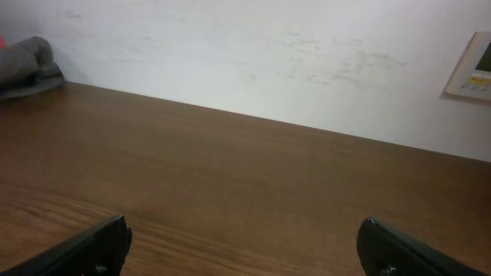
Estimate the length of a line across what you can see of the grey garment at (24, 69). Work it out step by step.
Actual size: about 11.2 cm
Edge pixels: (15, 44), (34, 93)
Apparent size = sqrt((34 - 15)^2 + (93 - 44)^2) = 53 px
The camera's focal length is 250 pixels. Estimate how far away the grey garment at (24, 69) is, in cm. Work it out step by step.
Distance = focal length * actual size / apparent size = 250 * 11.2 / 53 = 52.8 cm
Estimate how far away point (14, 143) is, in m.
0.411
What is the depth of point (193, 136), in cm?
50.9
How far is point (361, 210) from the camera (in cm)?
37.3
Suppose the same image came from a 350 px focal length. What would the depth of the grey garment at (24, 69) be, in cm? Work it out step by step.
Distance = focal length * actual size / apparent size = 350 * 11.2 / 53 = 74.0 cm
